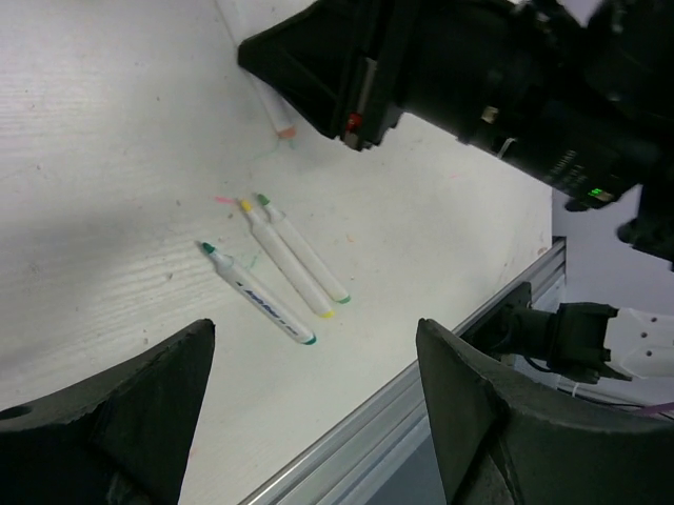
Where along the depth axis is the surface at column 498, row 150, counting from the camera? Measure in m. 0.18
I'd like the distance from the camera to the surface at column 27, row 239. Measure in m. 0.18
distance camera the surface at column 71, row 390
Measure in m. 0.09
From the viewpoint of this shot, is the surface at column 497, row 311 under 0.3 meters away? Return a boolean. false
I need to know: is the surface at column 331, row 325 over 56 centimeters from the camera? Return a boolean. false
